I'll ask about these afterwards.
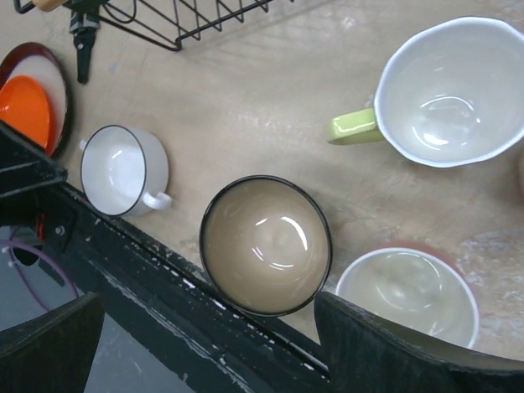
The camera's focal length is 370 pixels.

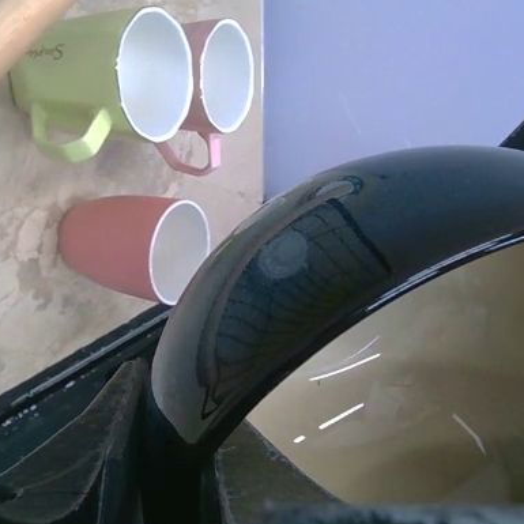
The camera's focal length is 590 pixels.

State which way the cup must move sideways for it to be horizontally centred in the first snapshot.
left
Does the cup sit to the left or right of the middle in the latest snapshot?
left
